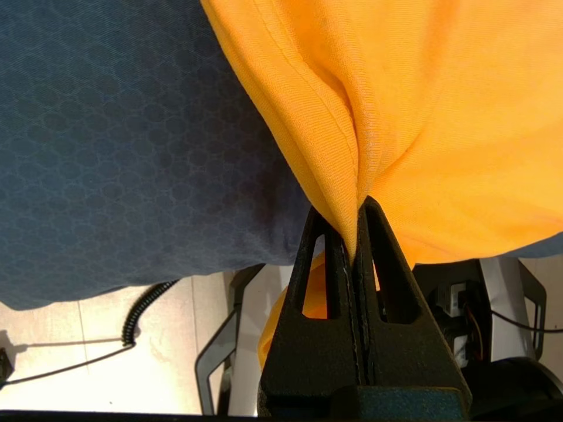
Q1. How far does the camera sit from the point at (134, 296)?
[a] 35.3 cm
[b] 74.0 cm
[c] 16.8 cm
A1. [b]

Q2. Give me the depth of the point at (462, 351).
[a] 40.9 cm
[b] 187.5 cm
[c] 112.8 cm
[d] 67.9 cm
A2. [d]

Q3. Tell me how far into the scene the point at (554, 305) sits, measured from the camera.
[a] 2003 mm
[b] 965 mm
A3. [b]

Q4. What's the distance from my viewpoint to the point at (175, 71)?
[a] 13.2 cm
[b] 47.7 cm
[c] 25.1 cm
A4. [a]

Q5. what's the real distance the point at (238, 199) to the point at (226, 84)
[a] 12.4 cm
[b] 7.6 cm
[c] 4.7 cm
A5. [c]

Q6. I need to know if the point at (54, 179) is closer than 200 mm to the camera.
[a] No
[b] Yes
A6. [b]

